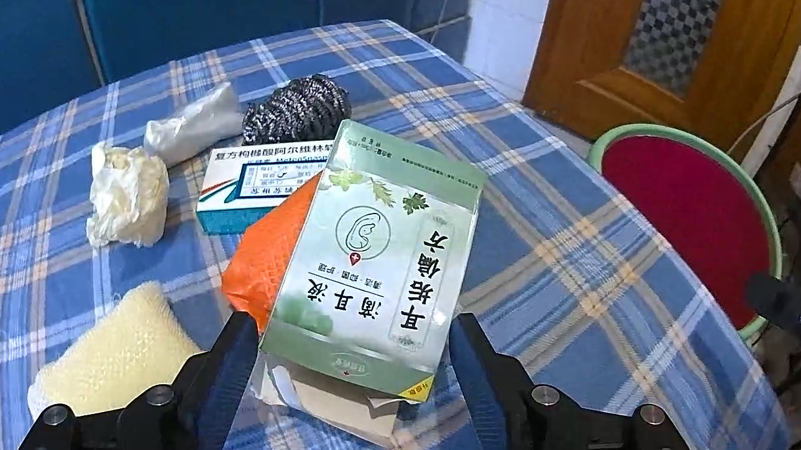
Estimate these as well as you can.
Along the image's horizontal, which way should someone push the crumpled tissue to move it toward the steel scourer, left or right?
right
A hand sweeping in sideways from the left side of the frame would come level with which one first, the yellow sponge or the steel scourer?
the yellow sponge
Which way should I slide the crop box to centre the white-and-teal box seen at (254, 187), left or right?
left
